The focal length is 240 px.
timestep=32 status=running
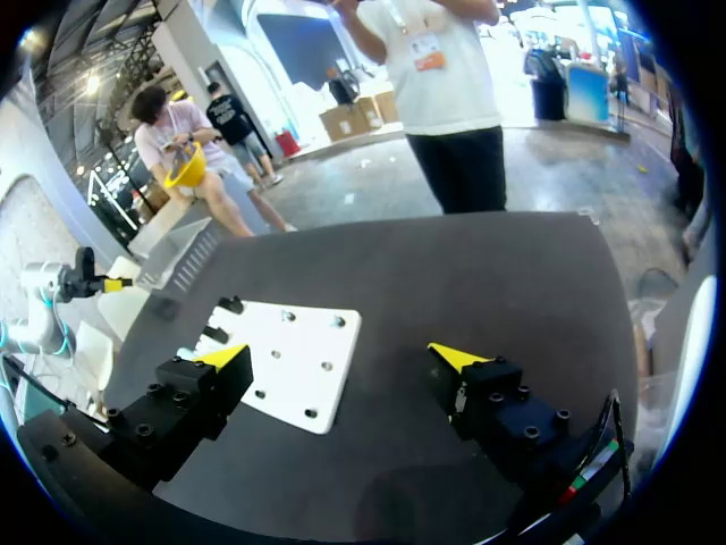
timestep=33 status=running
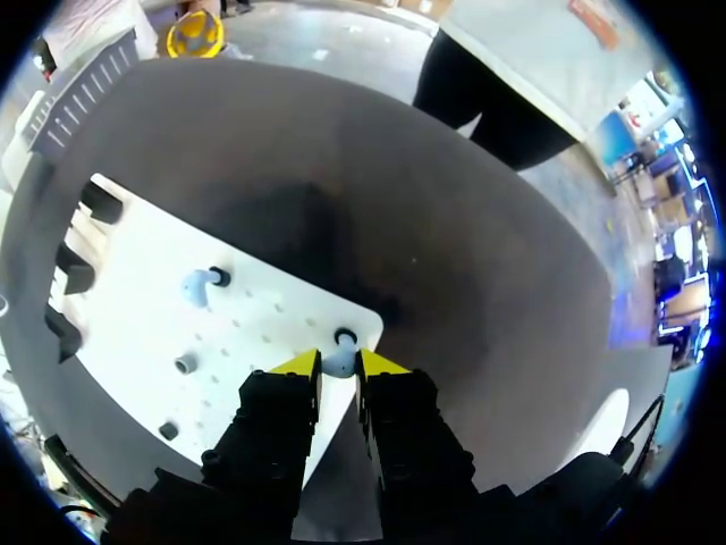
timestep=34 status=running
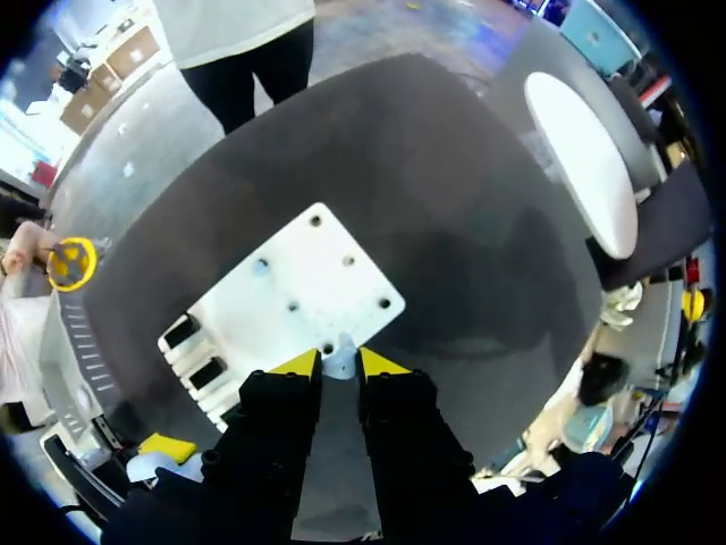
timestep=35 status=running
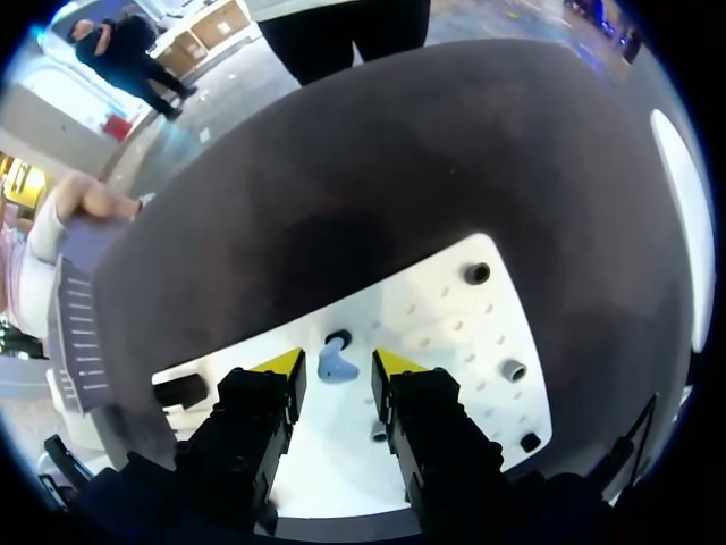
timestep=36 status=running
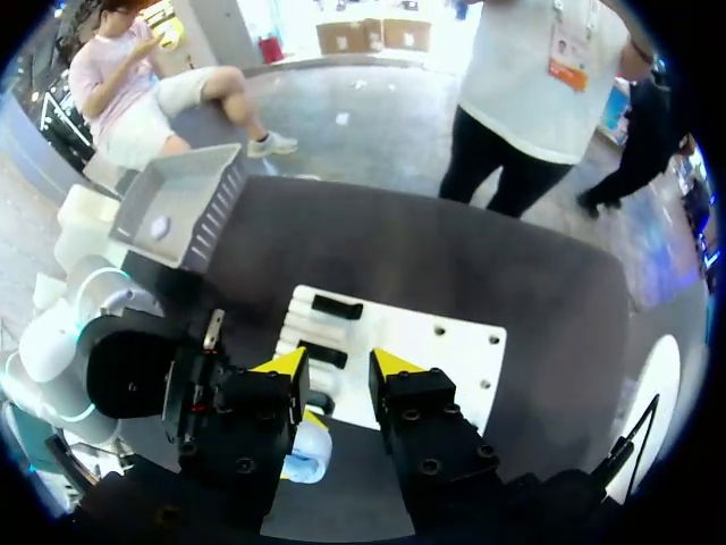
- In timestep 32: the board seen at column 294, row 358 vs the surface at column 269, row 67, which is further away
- The surface at column 269, row 67.
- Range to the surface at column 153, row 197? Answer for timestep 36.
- 0.4 meters.
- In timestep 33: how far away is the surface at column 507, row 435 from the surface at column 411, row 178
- 0.2 meters.
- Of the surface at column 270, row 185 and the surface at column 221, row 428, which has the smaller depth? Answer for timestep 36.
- The surface at column 221, row 428.
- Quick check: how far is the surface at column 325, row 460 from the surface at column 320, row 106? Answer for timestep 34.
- 0.5 meters.
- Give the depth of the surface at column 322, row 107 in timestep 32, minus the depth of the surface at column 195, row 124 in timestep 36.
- 2.2 meters.
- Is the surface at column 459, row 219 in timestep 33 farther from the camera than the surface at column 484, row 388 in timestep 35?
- Yes.
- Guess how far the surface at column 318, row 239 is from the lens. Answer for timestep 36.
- 0.3 meters.
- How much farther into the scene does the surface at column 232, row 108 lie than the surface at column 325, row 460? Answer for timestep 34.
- 0.3 meters.
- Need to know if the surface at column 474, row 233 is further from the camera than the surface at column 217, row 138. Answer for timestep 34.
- No.
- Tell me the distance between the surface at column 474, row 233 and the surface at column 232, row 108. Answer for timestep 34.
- 0.7 meters.
